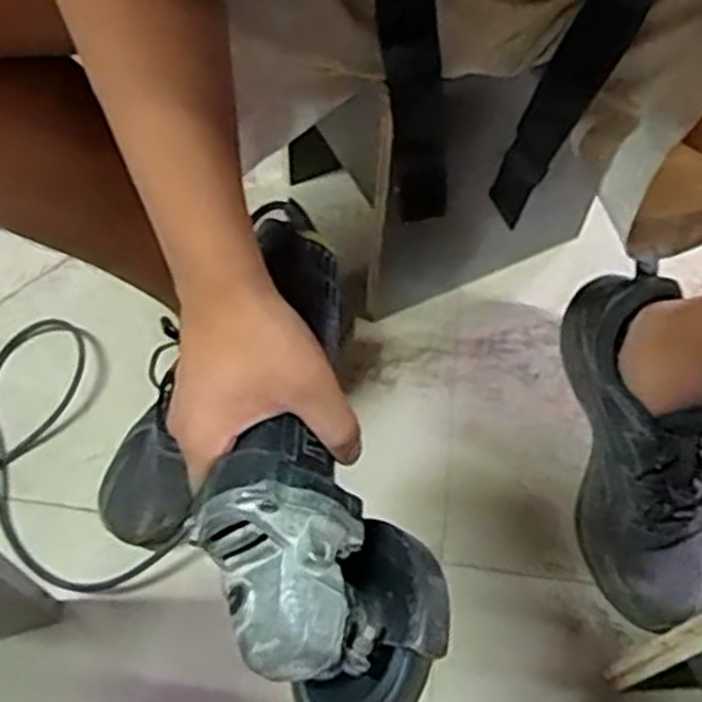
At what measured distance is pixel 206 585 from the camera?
2.278 feet

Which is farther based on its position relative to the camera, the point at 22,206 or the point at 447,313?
the point at 447,313

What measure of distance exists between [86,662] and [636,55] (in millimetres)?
590

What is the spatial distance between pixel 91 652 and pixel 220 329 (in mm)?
394

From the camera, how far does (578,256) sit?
2.876 feet

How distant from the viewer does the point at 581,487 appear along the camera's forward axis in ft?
2.448

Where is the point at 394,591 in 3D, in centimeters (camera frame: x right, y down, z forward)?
(2.0, 11.2, 39.9)

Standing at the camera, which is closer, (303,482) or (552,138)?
(303,482)

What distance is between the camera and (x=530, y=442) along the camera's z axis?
2.553 ft

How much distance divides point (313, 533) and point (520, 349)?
19.15 inches

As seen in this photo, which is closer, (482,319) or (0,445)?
(0,445)

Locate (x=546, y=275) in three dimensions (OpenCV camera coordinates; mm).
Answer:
(199, -77, 869)

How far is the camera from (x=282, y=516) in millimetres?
386

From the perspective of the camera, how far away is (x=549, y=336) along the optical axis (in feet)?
2.738

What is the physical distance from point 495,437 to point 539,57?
369mm

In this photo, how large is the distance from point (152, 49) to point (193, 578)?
45.8 centimetres

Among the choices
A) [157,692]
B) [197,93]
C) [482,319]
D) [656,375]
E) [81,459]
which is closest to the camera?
[197,93]

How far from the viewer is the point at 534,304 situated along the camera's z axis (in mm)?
854

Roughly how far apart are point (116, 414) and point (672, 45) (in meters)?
0.557

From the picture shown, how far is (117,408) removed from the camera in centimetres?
77.8

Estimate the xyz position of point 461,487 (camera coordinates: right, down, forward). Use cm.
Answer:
(9.7, 12.0, 75.7)

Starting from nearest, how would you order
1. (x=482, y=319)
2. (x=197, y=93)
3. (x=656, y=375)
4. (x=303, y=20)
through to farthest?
(x=197, y=93)
(x=303, y=20)
(x=656, y=375)
(x=482, y=319)

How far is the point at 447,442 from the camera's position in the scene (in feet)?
2.563
